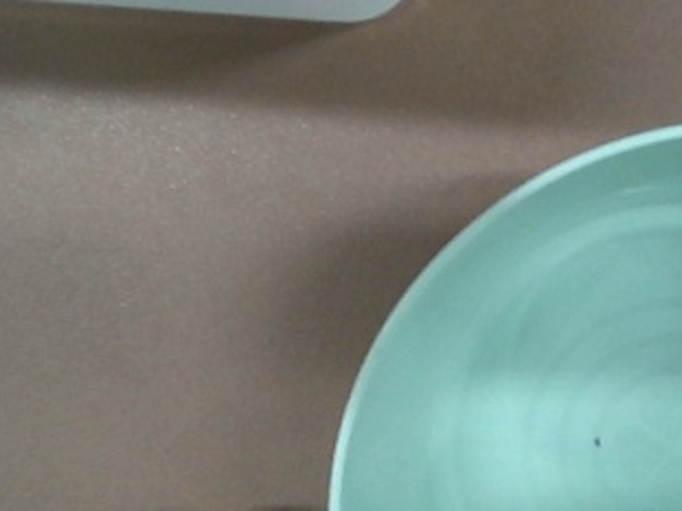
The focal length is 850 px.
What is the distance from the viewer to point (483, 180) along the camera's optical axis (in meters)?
0.160

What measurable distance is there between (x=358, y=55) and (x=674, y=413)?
0.091 meters

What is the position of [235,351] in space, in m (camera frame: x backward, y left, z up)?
(-0.169, 0.020, -0.019)

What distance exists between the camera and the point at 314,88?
0.534 ft

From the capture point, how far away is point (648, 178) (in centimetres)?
13.5

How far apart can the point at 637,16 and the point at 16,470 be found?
149mm

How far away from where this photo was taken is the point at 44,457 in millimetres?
176

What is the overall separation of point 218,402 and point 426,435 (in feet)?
0.140

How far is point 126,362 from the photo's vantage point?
0.565ft

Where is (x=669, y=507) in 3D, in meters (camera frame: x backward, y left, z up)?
(-0.158, -0.064, -0.050)

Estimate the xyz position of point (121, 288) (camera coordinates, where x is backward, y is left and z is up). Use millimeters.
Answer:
(-171, 41, -6)

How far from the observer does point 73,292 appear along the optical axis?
172 mm

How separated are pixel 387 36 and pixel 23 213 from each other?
0.252 ft

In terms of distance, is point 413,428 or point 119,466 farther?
point 119,466

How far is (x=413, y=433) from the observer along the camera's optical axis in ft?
0.493

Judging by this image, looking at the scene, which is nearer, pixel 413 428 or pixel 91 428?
pixel 413 428

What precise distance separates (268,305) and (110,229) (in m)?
0.033

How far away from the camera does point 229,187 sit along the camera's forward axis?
16.6cm

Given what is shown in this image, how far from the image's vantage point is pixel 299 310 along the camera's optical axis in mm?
167

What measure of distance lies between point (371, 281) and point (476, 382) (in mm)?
28
